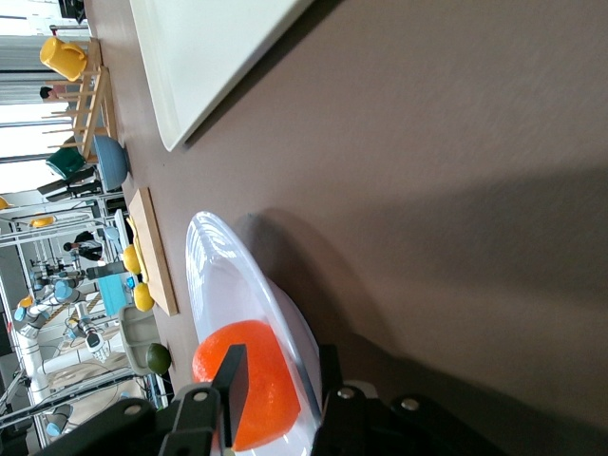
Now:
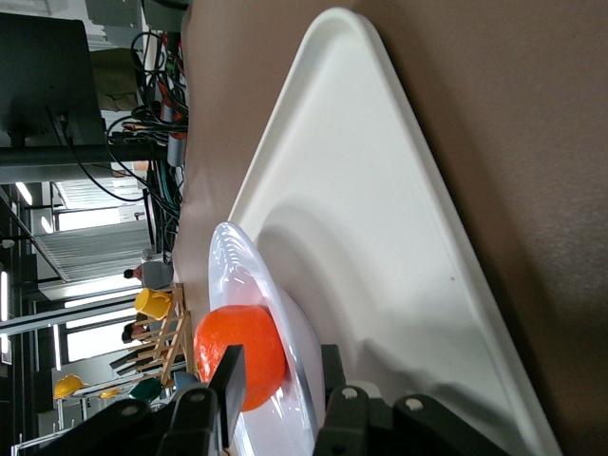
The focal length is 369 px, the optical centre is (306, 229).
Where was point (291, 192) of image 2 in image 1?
out of view
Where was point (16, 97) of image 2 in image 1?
out of view
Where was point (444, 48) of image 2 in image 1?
out of view
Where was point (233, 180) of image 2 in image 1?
out of view
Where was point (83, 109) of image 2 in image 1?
out of view
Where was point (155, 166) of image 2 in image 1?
out of view
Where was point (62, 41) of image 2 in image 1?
out of view
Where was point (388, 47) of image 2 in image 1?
out of view
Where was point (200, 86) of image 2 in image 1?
out of view
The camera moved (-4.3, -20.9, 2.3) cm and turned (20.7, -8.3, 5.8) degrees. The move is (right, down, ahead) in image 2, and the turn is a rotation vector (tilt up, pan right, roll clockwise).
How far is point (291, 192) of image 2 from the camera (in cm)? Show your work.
Match in image 1: out of view, so can't triangulate
Estimated depth: about 22.6 cm
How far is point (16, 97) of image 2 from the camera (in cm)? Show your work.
Match in image 1: out of view, so can't triangulate
Estimated depth: about 68.2 cm
